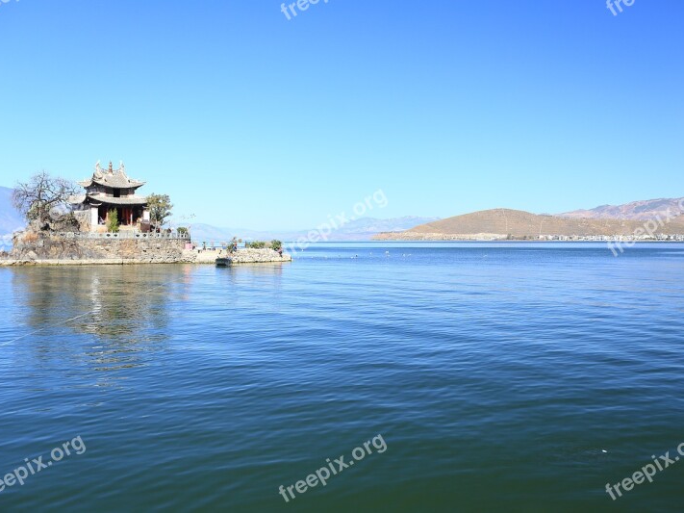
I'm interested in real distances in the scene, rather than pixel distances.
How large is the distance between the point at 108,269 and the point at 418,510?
70.7m

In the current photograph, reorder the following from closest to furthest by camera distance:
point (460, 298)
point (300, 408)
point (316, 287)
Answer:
point (300, 408) → point (460, 298) → point (316, 287)

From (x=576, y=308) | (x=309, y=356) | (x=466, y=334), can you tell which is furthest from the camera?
(x=576, y=308)

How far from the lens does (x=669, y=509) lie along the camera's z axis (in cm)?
775

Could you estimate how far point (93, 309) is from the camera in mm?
30236

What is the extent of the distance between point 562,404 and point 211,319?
20.0 meters

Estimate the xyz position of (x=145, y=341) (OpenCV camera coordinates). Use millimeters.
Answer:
(-8561, 3713, 21284)

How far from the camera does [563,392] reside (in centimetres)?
1336

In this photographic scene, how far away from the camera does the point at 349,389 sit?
555 inches

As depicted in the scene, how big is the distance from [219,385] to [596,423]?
10328 mm

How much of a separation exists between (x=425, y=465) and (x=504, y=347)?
10.9m

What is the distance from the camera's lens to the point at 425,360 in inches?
678

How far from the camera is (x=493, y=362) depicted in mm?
16796

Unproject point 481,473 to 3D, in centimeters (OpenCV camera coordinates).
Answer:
(263, 409, 896)

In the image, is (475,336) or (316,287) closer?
(475,336)

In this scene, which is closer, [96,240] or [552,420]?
[552,420]

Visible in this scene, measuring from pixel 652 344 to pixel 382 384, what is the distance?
12711 millimetres

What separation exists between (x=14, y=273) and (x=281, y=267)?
35.4 meters

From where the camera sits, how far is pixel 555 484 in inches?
333

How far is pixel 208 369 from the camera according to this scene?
16.6 metres

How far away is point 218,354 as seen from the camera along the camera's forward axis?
61.6 feet

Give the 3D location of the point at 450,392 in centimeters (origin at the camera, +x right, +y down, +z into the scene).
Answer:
(311, 387, 1358)

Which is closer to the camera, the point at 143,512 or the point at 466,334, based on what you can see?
the point at 143,512
